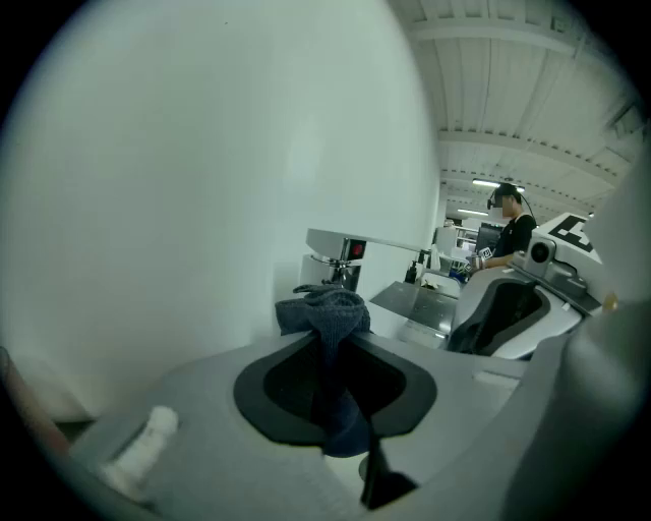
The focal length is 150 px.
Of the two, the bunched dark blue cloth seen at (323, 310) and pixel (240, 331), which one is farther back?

Pixel (240, 331).

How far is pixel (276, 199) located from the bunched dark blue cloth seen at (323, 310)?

12.1 cm.

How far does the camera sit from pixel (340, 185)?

22.7 cm.

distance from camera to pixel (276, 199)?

15.1 cm.

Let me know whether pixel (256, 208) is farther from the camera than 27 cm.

No.

